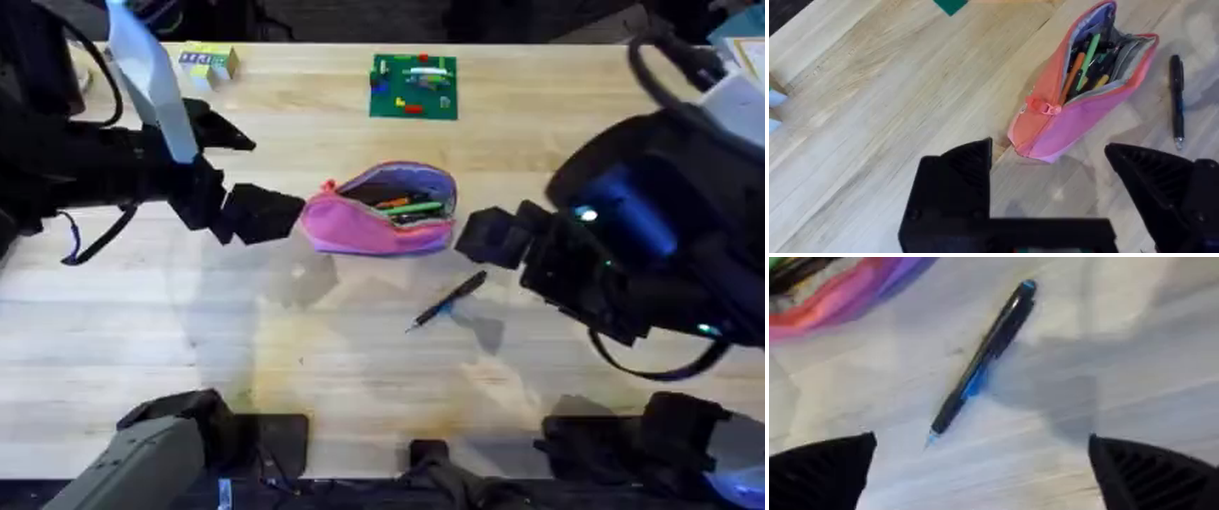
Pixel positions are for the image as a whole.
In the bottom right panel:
[INFO] the black pen at (984,362) camera depth (cm): 33
[INFO] the spot at pixel (963,363) depth (cm): 35
[INFO] straight-line distance the spot at pixel (1103,419) to the black pen at (984,362) (cm): 9
[INFO] the spot at pixel (1095,290) depth (from camera) (cm): 31
[INFO] the spot at pixel (1103,419) observed depth (cm): 33
[INFO] the spot at pixel (969,356) camera distance (cm): 35
[INFO] the spot at pixel (1049,475) distance from viewpoint (cm): 35
[INFO] the spot at pixel (1170,342) distance to camera (cm): 30
